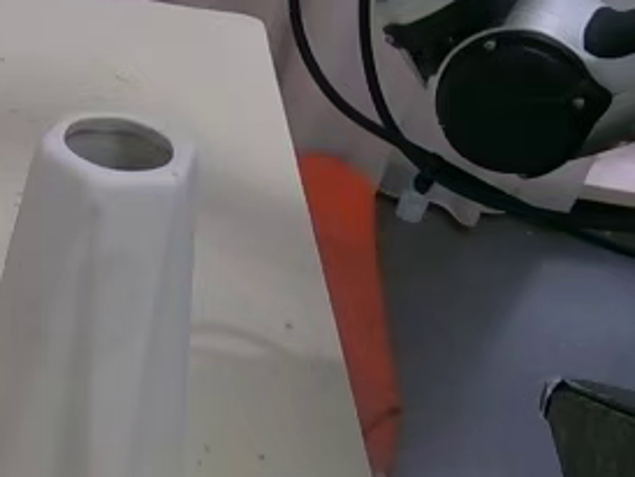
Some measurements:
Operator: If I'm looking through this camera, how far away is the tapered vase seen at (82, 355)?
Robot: 24.1 centimeters
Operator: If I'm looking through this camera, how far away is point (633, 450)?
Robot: 9.2 centimeters
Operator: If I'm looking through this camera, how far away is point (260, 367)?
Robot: 39.7 centimeters
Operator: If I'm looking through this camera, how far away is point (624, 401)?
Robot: 9.6 centimeters
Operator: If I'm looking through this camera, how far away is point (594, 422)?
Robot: 9.9 centimeters
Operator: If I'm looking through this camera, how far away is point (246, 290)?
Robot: 43.9 centimeters
